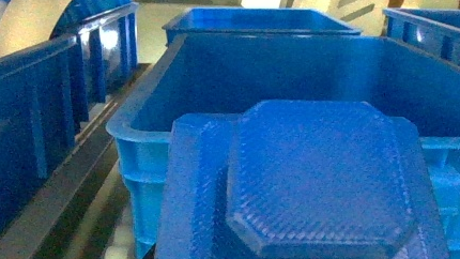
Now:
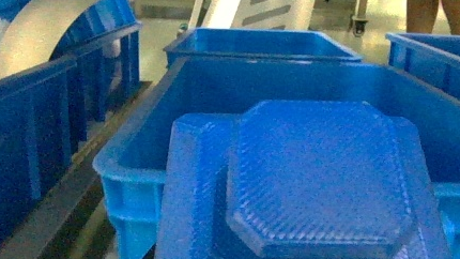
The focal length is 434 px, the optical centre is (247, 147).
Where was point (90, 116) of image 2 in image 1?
[90, 97]
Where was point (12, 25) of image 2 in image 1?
[10, 4]
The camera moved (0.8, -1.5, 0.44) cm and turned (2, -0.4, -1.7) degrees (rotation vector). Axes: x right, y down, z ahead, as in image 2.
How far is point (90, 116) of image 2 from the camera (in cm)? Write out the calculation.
Same point in image 1: (90, 97)
Lens distortion: small
Without the rotation = (90, 97) rotated by (-2, 0.4, 1.7) degrees = (95, 108)
Disparity in y = 108 - 116 = -8 px, too small to triangulate
Estimated depth: about 76.0 cm
